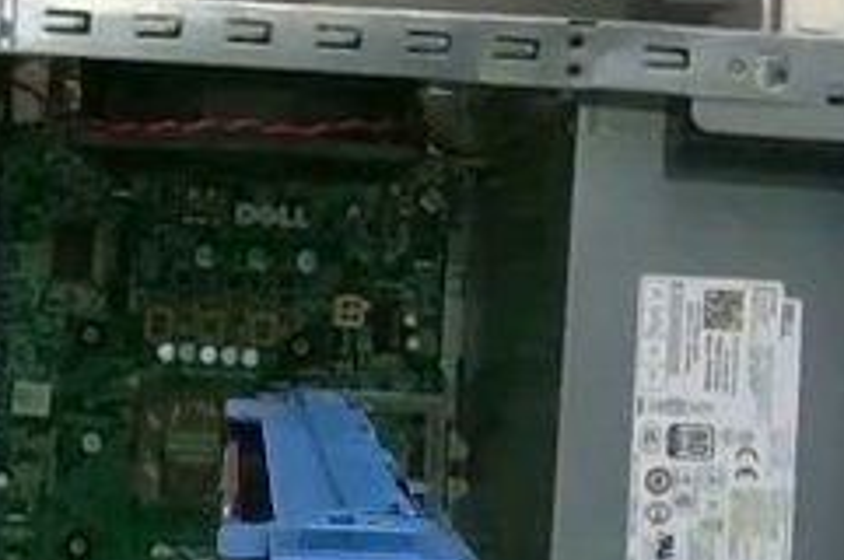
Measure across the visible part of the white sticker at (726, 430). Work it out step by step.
Real size ≈ 4.2 cm
Edges: (634, 427), (795, 433)
Apparent size = √((795 - 634)² + (433 - 427)²) = 161 px
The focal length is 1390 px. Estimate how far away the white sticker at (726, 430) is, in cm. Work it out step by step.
Depth = focal length × real size / apparent size = 1390 × 4.2 / 161 = 36.3 cm
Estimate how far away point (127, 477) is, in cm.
49.2
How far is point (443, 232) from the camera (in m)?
0.496
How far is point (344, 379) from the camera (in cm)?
49.2
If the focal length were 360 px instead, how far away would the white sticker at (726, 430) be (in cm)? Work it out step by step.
Depth = focal length × real size / apparent size = 360 × 4.2 / 161 = 9.4 cm
